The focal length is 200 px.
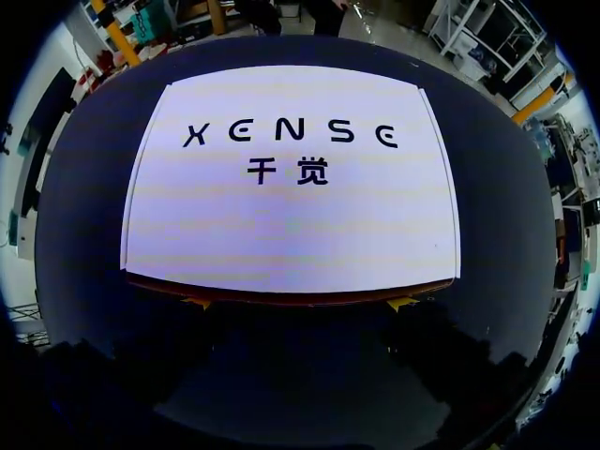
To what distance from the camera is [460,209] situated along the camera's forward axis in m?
0.133

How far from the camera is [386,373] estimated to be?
0.108 metres

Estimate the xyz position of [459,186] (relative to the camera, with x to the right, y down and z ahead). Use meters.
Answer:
(0.146, -0.031, 0.138)

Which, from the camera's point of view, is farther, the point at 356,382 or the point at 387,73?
the point at 387,73

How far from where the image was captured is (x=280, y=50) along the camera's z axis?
0.160 metres

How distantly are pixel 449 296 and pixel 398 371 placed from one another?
73 millimetres

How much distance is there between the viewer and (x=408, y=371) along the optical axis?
10.8cm

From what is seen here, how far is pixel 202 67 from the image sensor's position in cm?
15.4

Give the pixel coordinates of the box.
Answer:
[292,226]

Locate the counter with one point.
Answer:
(85,244)

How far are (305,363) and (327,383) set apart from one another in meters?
0.027

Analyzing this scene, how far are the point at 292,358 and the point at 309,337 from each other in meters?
0.021

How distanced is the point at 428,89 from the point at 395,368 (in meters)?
0.286

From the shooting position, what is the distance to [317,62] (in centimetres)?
15.6

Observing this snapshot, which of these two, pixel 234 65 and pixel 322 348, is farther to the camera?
pixel 234 65

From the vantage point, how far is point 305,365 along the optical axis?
0.361 ft

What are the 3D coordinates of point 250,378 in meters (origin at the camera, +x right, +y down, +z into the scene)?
(-0.037, 0.115, 0.106)

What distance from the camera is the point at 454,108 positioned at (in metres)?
0.157
